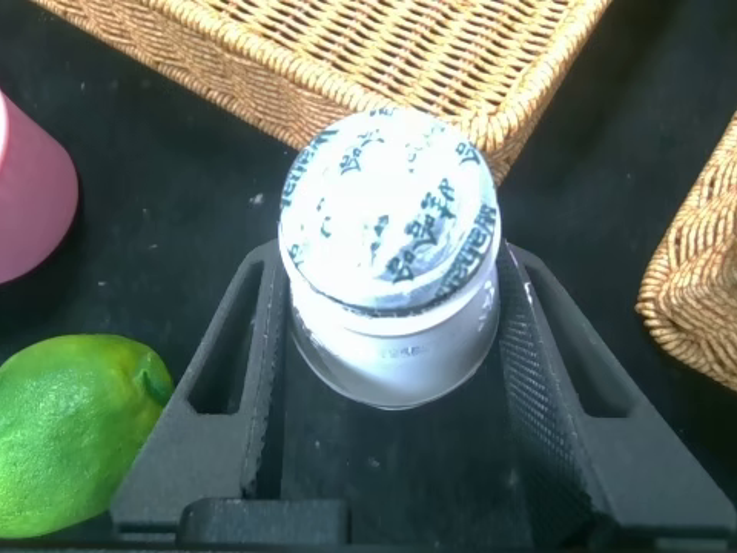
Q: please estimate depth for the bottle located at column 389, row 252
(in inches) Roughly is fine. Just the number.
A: 3
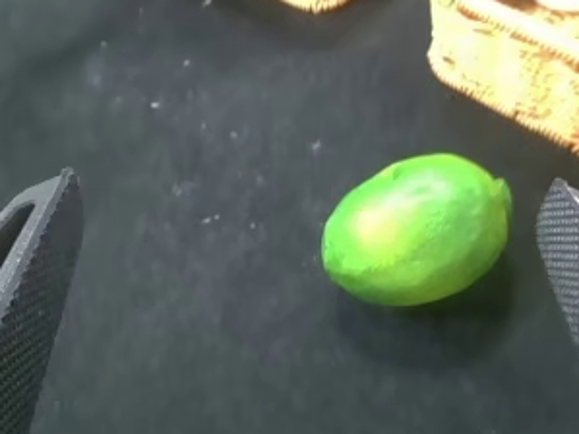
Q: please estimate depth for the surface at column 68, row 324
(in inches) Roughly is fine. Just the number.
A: 14
